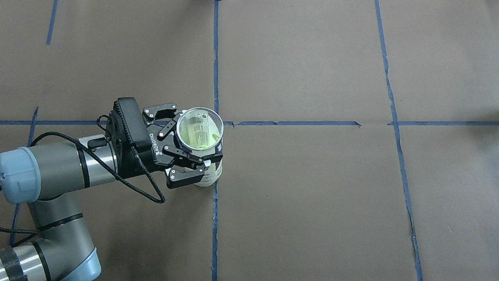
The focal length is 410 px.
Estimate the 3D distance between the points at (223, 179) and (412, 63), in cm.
53.2
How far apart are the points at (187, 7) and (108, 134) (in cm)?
56.6
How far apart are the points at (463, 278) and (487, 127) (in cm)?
34.4
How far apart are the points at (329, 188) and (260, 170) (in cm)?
14.9
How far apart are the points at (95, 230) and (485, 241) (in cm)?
77.8
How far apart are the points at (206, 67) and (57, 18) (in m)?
0.389
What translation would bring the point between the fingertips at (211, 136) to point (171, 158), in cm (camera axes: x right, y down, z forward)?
-6.2, 4.1, -5.5
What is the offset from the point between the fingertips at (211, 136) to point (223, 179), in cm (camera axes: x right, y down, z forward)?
2.0, 7.8, 15.2
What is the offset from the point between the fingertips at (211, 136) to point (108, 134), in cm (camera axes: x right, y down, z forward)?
-14.4, 0.8, -11.6
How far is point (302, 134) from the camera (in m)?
0.891
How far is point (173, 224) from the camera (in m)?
0.818
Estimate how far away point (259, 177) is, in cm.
85.5
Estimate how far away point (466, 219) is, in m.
0.824
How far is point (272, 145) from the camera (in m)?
0.883
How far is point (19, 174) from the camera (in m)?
0.539
